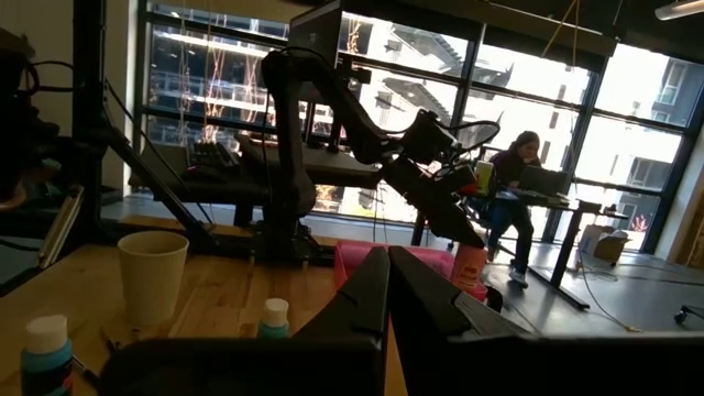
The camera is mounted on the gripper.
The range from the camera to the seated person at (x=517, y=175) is 277 centimetres.
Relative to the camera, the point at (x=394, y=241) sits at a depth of 331 centimetres.
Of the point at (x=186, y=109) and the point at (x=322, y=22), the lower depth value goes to the point at (x=322, y=22).
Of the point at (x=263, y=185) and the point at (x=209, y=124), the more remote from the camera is the point at (x=209, y=124).
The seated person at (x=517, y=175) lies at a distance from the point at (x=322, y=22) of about 214 centimetres.
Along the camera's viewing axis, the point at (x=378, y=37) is 343 centimetres out.
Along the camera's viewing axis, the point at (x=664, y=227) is 430 centimetres out.
